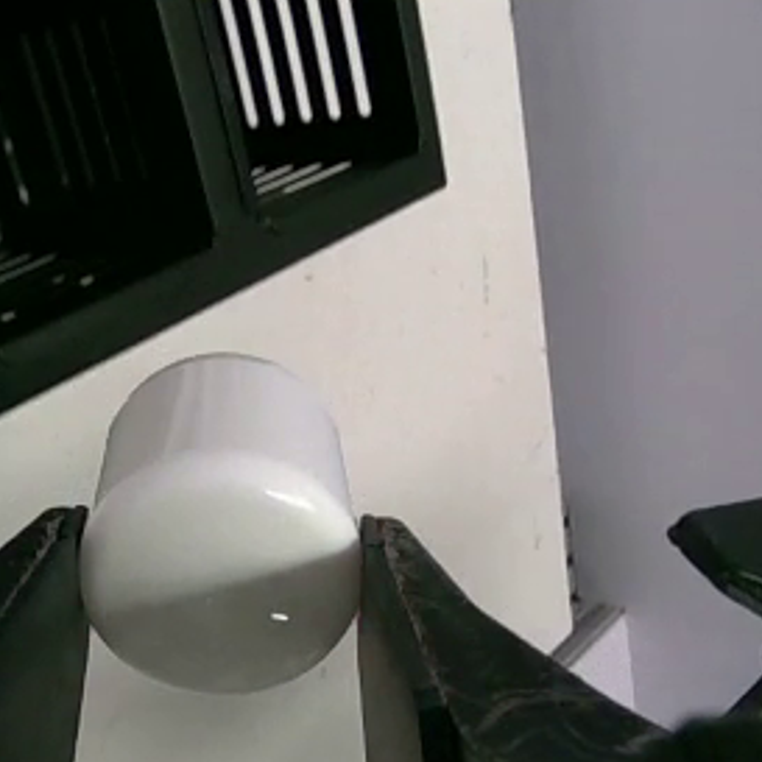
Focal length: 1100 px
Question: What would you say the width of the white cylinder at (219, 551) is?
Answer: 3.3 centimetres, roughly.

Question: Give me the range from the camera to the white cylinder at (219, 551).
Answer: Approximately 13.3 centimetres.

